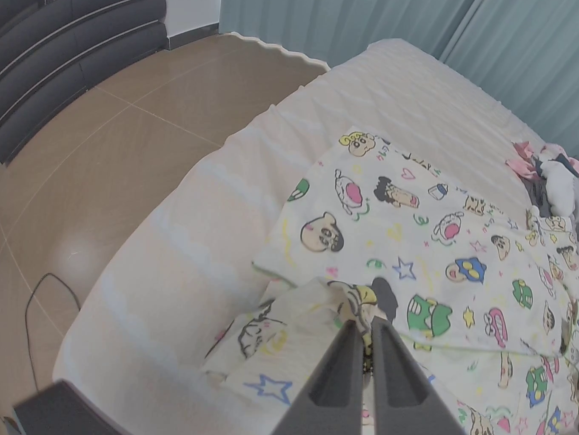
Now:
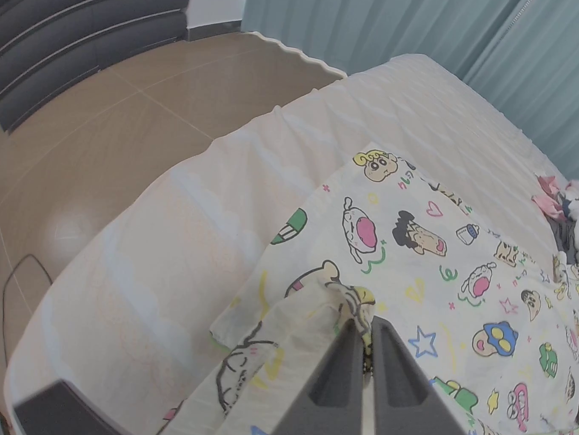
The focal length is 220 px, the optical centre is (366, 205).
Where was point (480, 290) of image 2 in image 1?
[451, 234]
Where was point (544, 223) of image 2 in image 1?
[517, 183]
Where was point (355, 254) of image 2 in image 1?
[346, 208]
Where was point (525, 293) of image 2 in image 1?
[495, 237]
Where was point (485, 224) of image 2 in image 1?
[453, 183]
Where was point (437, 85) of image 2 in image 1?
[412, 67]
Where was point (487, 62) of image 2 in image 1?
[463, 39]
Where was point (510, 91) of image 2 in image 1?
[488, 65]
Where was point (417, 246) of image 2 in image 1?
[395, 201]
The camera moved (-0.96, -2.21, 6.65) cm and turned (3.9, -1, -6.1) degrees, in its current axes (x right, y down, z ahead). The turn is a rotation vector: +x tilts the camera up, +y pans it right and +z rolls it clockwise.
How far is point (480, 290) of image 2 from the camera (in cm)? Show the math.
In image 1: (451, 234)
Lens distortion: too large to triangulate
Depth ≈ 20.9 cm
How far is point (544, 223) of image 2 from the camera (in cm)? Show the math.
In image 1: (517, 183)
Lens distortion: too large to triangulate
Depth ≈ 40.4 cm
